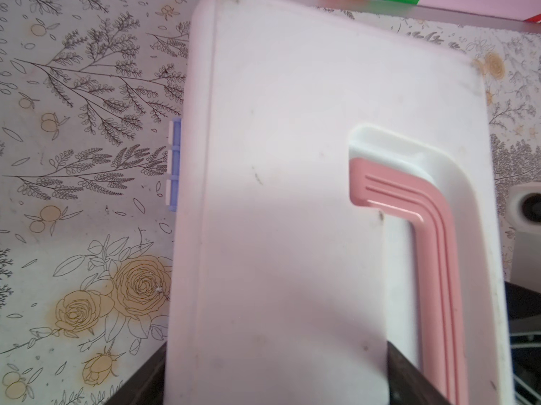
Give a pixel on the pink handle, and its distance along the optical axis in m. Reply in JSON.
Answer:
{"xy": [440, 274], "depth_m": 0.092}

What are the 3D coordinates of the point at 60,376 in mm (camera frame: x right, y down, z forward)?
(-141, 110, 160)

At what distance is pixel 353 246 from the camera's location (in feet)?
0.267

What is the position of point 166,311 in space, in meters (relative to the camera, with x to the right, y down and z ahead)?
(-0.079, 0.079, 0.182)

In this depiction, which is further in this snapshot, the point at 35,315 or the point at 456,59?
the point at 35,315

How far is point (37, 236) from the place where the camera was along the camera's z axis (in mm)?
171

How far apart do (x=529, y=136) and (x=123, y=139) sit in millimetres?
509

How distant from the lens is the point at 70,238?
0.175m

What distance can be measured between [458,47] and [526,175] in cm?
18.9

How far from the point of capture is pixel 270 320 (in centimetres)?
7.2

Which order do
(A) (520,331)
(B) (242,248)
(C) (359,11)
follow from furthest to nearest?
(C) (359,11) → (A) (520,331) → (B) (242,248)

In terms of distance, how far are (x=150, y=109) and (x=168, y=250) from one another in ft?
0.358

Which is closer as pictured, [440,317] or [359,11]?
[440,317]

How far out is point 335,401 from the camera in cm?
7.2

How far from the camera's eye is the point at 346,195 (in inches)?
3.30

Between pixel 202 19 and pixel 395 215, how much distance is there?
0.095 meters

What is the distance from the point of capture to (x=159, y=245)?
189mm

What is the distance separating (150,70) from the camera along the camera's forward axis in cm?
21.1
